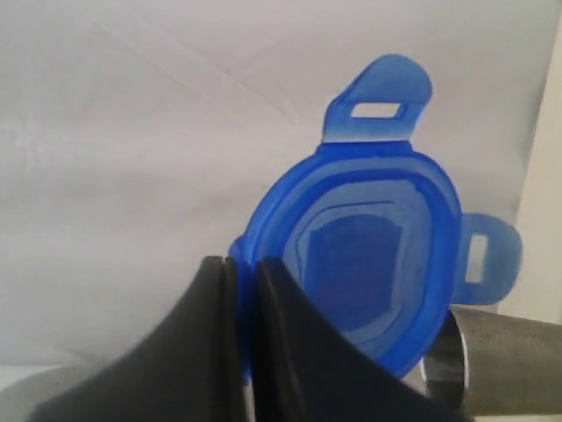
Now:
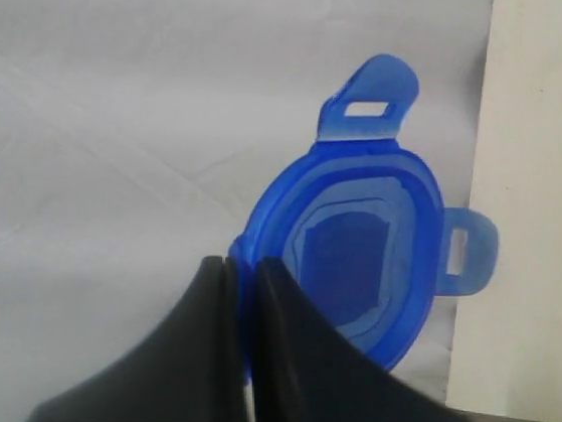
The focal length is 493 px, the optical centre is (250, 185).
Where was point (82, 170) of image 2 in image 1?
[122, 68]
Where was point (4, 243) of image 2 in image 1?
[59, 142]
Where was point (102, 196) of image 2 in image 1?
[143, 95]
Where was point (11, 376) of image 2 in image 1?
[82, 258]
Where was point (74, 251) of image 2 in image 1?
[123, 149]
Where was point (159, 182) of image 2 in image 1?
[198, 78]
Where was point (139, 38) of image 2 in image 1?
out of view
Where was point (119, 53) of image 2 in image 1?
out of view
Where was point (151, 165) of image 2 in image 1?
[189, 60]
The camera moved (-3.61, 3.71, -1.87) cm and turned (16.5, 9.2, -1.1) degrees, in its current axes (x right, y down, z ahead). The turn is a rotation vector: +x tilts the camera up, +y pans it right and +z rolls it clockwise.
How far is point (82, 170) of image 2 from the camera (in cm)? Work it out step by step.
Same point in image 1: (122, 68)
Lens distortion: small
Corrected for the turn = (122, 68) rotated by (-16.5, -9.2, 1.1) degrees = (38, 207)
Shift in x = 38 - 82 = -44 px
Pixels from centre = 38 - 250 = -212 px
Depth = (focal length · move right - pixels from centre · move ahead) / shift = (493 · (-3.61) - (-212) · (-1.87)) / (-44) = (-1779.73 - 396.44) / (-44) = -2176.17 / (-44) = 49.5 cm
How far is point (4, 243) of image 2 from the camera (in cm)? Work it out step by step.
Same point in image 1: (59, 142)
Lens distortion: small
Corrected for the turn = (59, 142) rotated by (-16.5, -9.2, 1.1) degrees = (-44, 283)
Shift in x = -44 - 4 = -48 px
Pixels from centre = -44 - 250 = -294 px
Depth = (focal length · move right - pixels from centre · move ahead) / shift = (493 · (-3.61) - (-294) · (-1.87)) / (-48) = (-1779.73 - 549.78) / (-48) = -2329.51 / (-48) = 48.5 cm
